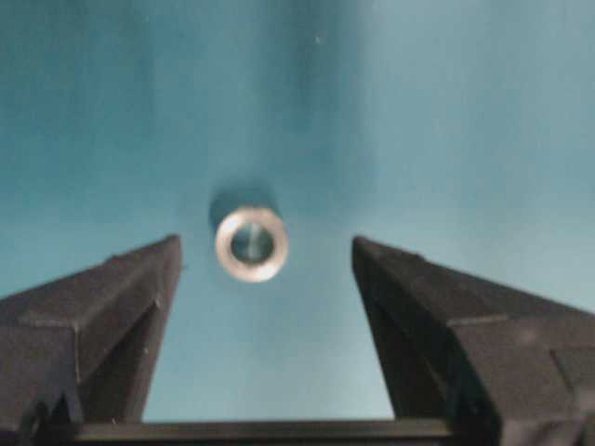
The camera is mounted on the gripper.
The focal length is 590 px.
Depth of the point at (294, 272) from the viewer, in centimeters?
Approximately 19.3cm
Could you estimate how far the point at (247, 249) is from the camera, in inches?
Approximately 7.6in
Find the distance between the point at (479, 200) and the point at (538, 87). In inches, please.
Approximately 1.6in
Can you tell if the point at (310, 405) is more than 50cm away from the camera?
No
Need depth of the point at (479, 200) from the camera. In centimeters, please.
Approximately 19.2cm
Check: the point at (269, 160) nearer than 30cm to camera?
Yes
